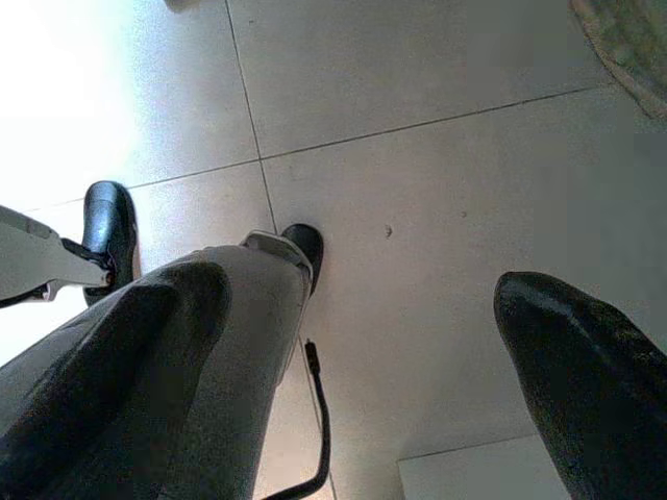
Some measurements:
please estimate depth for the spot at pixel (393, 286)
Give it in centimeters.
It's 60.4 centimeters away.
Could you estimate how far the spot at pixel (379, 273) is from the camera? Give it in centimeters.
The spot at pixel (379, 273) sits about 60.2 centimeters away.
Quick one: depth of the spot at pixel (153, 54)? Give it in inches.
I'd say 22.9 inches.
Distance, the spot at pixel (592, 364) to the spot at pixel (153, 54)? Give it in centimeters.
About 65.4 centimeters, straight-line.
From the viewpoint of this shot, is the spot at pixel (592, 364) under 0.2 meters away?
Yes.
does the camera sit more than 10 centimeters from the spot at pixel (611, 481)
No.
